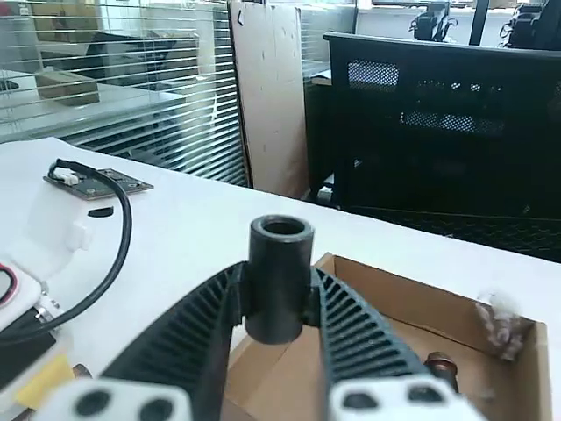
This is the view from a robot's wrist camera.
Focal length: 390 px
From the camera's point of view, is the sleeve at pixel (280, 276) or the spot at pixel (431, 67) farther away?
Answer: the spot at pixel (431, 67)
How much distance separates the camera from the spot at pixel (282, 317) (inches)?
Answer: approximately 4.9 inches
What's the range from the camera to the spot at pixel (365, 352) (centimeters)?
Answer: approximately 9.0 centimeters
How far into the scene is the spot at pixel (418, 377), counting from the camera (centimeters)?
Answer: approximately 8.0 centimeters
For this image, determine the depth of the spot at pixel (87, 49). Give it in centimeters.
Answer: approximately 101.6 centimeters
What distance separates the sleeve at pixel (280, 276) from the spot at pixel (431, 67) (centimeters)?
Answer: approximately 67.9 centimeters
